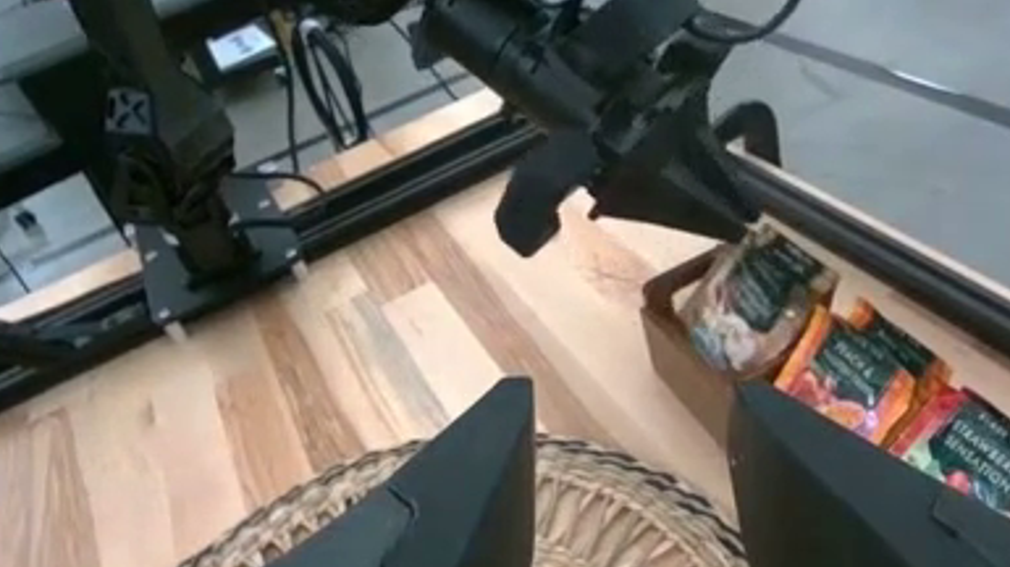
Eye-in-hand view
What gripper opening do I need for the packet at 762,290? Roughly is fine. Use a full sentence. -> The physical width of the packet at 762,290 comes out to 8 cm.
Work out how far the packet at 762,290 is from the camera's viewpoint. Roughly is fine. Use a full sentence. -> From the viewpoint of this photo, the packet at 762,290 is 46 cm away.
